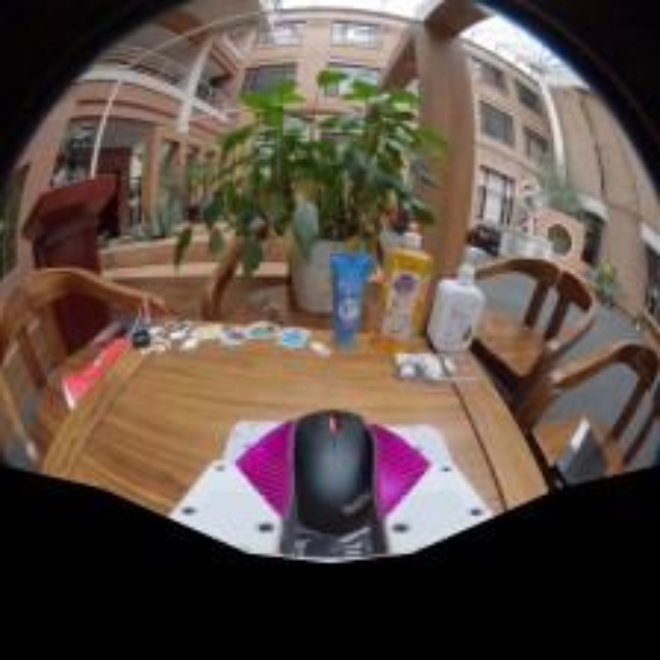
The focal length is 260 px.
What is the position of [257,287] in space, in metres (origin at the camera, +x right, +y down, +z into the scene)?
(-0.417, -0.241, 1.427)

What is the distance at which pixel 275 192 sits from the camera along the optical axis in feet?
2.40

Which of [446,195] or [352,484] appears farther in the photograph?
[446,195]

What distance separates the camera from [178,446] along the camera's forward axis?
23.7cm

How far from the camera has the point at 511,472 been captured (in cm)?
21.6

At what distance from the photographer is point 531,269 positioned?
39.39 inches

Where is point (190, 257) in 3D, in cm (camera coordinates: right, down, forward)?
(-115.1, -58.6, 183.2)

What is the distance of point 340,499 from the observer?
4.06 inches

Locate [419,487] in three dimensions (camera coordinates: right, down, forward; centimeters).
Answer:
(3.5, 6.2, 8.2)

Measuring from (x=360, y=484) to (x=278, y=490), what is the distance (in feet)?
0.15

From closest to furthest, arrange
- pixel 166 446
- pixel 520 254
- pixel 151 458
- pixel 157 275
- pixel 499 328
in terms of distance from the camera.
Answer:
pixel 151 458 < pixel 166 446 < pixel 499 328 < pixel 157 275 < pixel 520 254

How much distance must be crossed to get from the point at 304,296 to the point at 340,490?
84.0 cm

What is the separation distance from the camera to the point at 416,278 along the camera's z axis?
1.258 feet

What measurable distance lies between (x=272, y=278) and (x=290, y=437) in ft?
4.50

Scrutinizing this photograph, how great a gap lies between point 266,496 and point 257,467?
0.82 inches

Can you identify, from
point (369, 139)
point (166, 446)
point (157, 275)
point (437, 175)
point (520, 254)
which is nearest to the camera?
point (166, 446)

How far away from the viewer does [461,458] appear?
0.25m

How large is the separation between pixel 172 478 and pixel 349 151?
871 millimetres

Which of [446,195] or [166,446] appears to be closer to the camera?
[166,446]

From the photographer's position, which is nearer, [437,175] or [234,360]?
[234,360]

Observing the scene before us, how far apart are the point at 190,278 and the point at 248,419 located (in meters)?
1.44

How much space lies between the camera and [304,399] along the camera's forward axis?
13.15 inches

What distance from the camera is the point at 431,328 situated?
0.47 meters
